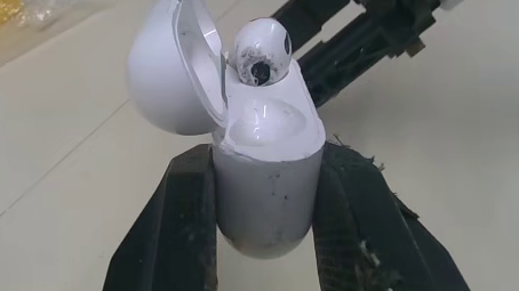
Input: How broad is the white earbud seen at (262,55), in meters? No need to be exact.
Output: It measures about 0.01 m.
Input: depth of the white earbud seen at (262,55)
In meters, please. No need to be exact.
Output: 0.09 m.
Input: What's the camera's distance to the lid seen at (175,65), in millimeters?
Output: The lid seen at (175,65) sits about 76 mm away.
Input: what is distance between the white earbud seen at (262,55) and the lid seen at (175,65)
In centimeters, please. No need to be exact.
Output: It comes to 2 cm.
